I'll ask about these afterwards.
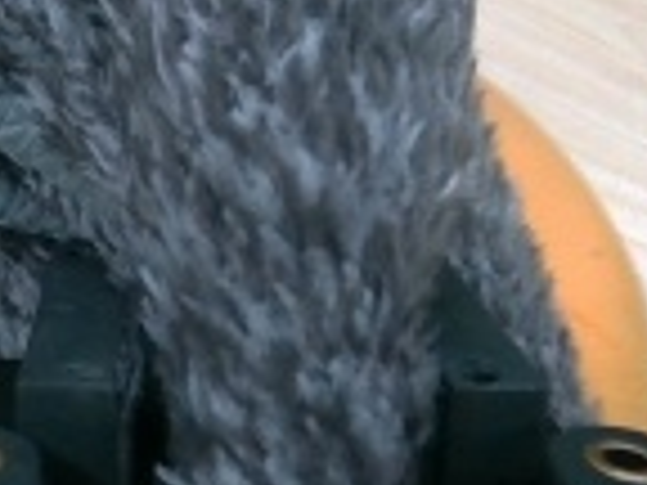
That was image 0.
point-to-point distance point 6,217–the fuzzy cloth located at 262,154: 34 mm.
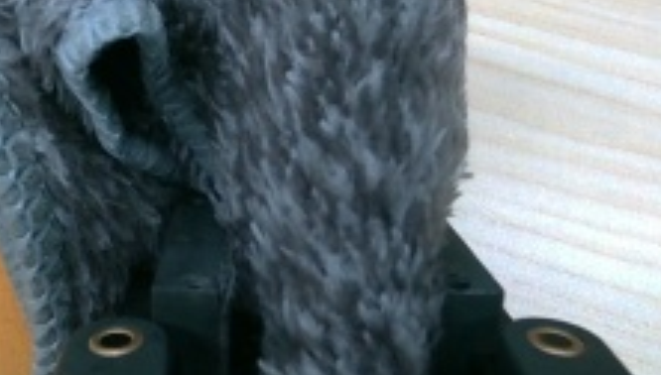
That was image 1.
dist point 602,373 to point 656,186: 136 mm.
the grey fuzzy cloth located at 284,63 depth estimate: 71 mm.
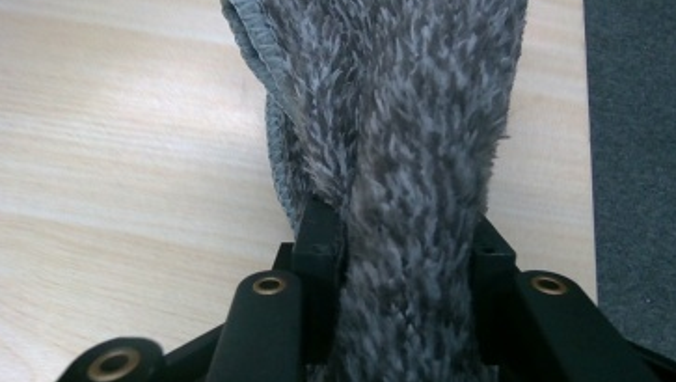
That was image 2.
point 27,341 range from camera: 126 mm.
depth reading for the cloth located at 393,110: 71 mm.
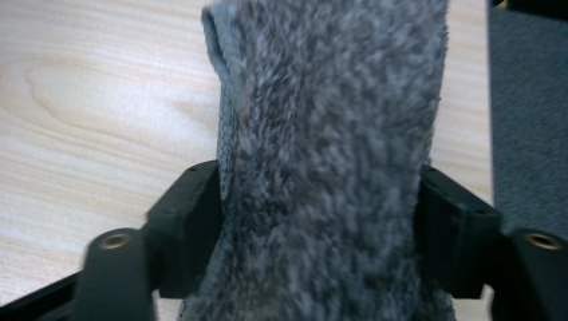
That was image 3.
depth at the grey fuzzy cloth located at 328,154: 65 mm.
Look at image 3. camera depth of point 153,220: 63 mm.
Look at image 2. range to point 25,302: 130 mm.
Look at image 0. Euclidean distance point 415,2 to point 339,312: 23 mm.
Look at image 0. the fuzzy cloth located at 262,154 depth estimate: 70 mm.
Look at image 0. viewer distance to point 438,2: 74 mm.
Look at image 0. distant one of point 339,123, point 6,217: Point 6,217.
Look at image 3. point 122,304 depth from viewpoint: 47 mm.
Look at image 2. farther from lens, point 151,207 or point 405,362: Point 151,207.
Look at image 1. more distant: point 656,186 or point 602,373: Point 656,186.
